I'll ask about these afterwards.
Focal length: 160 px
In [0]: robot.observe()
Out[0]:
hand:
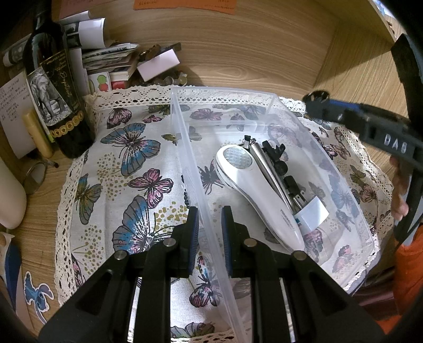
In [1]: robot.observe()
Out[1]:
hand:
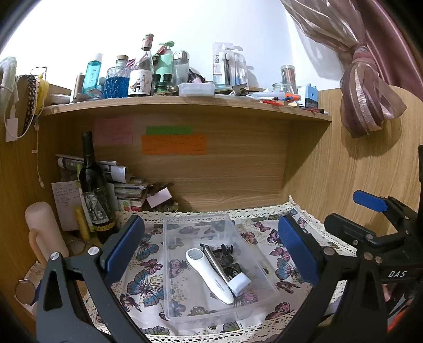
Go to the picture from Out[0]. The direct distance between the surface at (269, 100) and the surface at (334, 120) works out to 14 cm.
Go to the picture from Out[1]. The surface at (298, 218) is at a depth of 49 cm.
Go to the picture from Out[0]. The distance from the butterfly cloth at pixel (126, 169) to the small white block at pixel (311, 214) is 22 cm.
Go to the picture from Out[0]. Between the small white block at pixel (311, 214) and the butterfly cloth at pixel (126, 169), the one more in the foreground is the small white block.
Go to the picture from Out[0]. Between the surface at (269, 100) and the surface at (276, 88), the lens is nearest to the surface at (269, 100).
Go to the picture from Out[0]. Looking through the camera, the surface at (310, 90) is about 42 cm away.
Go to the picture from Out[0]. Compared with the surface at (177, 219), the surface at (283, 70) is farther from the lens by 20 cm.
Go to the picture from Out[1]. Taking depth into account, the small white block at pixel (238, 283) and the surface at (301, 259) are 22 cm apart.
